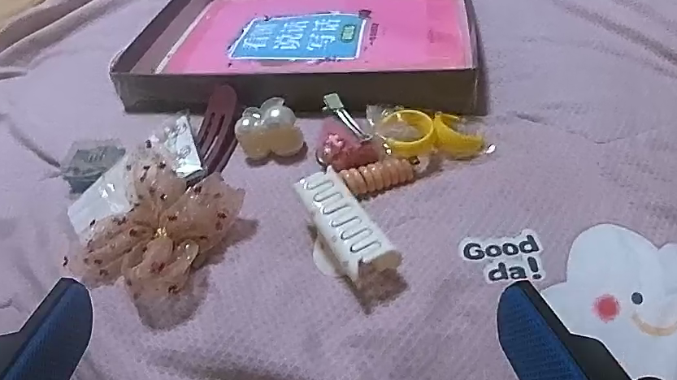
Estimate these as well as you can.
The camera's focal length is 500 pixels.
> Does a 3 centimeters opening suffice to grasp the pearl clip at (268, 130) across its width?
no
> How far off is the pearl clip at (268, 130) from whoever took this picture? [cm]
Estimated at 34.0 centimeters.
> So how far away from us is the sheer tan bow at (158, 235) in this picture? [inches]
That's 11.5 inches.
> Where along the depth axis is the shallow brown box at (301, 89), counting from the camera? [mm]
It's 374 millimeters away.
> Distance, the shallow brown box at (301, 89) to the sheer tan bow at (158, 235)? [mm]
The distance is about 154 millimeters.
